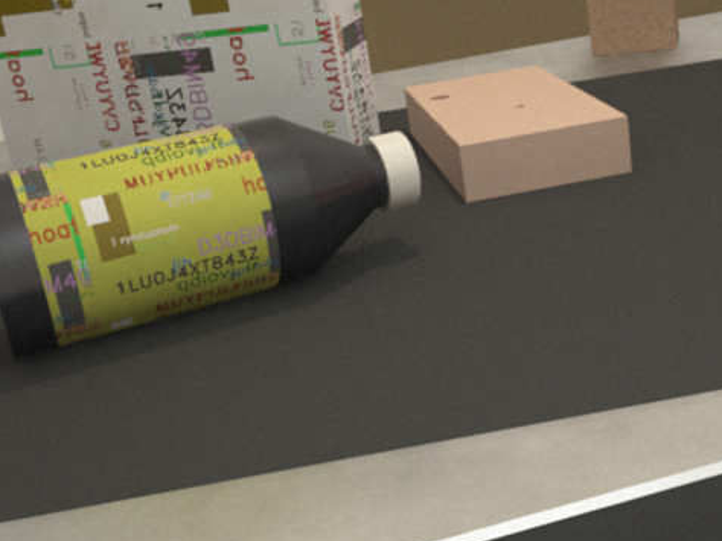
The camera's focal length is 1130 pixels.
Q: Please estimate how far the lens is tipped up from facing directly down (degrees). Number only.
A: 71
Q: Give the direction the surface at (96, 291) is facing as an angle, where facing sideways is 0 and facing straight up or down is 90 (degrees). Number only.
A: 14
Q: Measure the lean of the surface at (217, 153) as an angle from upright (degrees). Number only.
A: 57
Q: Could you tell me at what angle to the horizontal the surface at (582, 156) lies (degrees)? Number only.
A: 90
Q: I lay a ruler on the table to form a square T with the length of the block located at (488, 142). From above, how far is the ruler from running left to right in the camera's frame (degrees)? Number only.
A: 4
